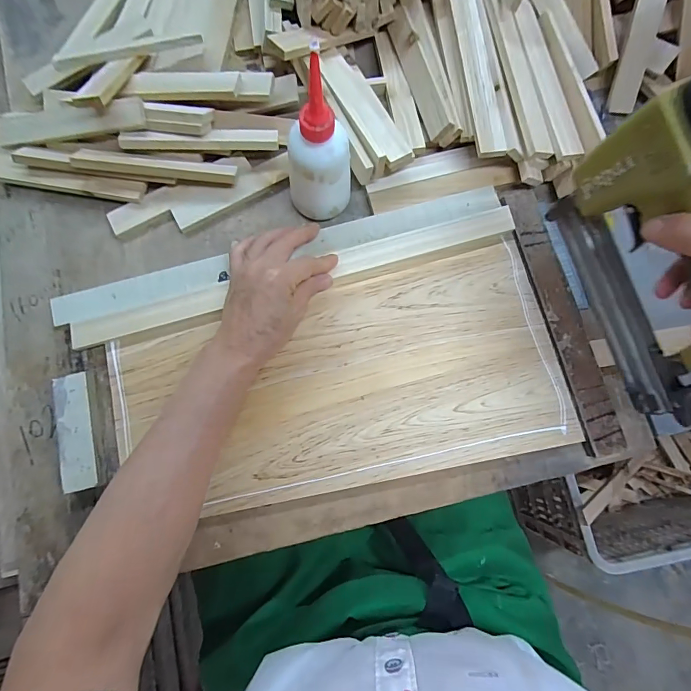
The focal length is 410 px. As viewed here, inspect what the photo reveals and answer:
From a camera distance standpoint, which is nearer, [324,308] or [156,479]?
[156,479]

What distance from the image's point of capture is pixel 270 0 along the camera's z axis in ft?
1.447

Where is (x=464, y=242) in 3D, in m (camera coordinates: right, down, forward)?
(0.125, -0.108, 0.429)

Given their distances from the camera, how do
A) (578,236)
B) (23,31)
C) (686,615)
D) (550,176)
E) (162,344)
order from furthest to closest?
(686,615)
(23,31)
(550,176)
(162,344)
(578,236)

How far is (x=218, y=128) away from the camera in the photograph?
437 millimetres

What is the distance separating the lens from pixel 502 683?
9.32 inches

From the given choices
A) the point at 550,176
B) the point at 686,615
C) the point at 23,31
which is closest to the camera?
the point at 550,176

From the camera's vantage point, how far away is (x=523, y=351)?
41.1 centimetres

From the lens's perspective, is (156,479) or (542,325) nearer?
(156,479)

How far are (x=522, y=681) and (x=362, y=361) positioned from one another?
0.257 metres

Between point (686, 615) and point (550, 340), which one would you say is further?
point (686, 615)

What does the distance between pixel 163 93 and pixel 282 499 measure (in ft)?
1.370

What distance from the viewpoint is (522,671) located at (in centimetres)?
24.4

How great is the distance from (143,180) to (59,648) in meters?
0.394

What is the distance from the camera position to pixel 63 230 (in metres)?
0.422

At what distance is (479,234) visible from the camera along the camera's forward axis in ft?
1.413

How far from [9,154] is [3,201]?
4.9 centimetres

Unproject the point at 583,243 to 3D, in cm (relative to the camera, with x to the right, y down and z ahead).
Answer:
(20.8, -8.9, 35.7)

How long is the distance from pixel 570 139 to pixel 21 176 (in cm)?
56.2

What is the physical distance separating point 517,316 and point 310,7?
15.26 inches

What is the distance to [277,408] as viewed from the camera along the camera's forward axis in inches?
15.32

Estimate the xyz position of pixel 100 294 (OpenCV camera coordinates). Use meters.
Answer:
(-0.236, -0.049, 0.394)

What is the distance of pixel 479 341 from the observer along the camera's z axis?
0.411m
